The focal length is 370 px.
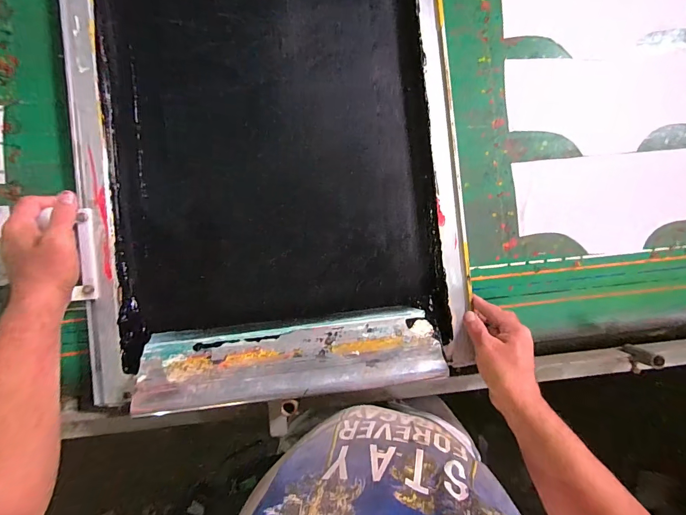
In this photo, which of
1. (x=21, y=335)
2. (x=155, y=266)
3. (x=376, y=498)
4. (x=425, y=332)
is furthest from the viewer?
(x=155, y=266)

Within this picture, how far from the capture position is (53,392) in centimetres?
42.7

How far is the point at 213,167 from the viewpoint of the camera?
23.14 inches

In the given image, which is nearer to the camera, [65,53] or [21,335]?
[21,335]

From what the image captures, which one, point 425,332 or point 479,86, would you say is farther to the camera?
point 479,86

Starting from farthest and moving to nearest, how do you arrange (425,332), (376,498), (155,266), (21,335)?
(155,266) > (425,332) > (21,335) > (376,498)

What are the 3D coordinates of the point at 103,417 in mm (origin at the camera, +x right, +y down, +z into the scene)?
(-338, 227, 546)

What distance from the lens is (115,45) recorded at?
56.4cm

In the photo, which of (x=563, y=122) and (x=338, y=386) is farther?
(x=563, y=122)

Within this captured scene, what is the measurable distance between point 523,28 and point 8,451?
0.84 m

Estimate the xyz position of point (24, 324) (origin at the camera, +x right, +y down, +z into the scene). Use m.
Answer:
(-0.340, 0.071, 0.417)

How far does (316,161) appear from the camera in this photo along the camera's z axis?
59.0cm

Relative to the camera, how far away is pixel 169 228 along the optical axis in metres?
0.58

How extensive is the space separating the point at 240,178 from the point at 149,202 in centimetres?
13.6

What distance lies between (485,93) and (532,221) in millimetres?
213

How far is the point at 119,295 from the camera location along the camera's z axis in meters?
0.55

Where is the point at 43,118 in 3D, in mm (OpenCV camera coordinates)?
(-438, -204, 574)

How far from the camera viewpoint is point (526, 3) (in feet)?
1.92

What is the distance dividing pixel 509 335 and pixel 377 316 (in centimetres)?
17.9

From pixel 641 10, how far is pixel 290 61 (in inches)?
22.46

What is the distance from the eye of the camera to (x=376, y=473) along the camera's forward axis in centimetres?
35.2

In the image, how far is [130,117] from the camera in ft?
1.86

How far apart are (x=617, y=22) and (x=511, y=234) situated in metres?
0.39
